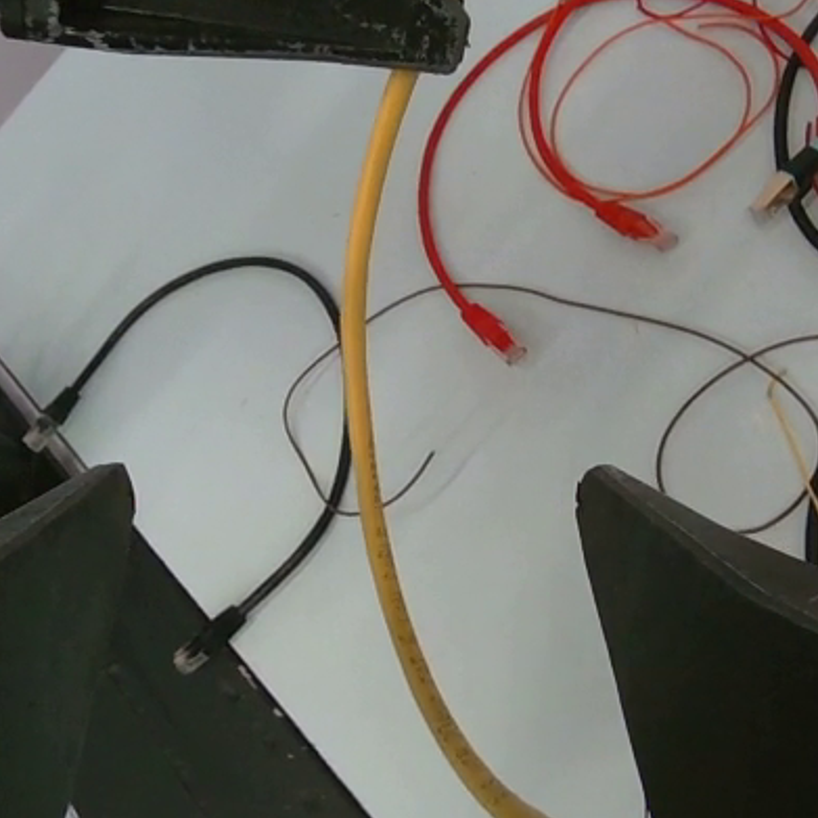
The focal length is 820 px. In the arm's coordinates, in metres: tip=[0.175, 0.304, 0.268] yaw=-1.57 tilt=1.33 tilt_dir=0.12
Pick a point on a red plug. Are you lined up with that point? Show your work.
Red plug: pixel (482, 321)
Going straight down, the gripper lands at: (593, 633)
Gap right in the image ≈ -0.034 m
Gap up in the image ≈ 0.150 m
Image right, in the arm's axes = (cos(yaw), sin(yaw)) = (cos(-1.57), sin(-1.57)) = (0.001, -1.000)
Image up, in the arm's axes = (-sin(yaw), cos(yaw)) = (1.000, 0.001)
Move = gap right × image right + gap up × image up = -0.034 × (0.001, -1.000) + 0.150 × (1.000, 0.001) = (0.150, 0.034) m
New position = tip + move = (0.175, 0.304) + (0.150, 0.034) = (0.325, 0.338) m
Distance to move = √(0.150² + 0.034²) = 0.154 m
Lined up (within 0.02 m)? 0.154 ≥ 0.02, so no
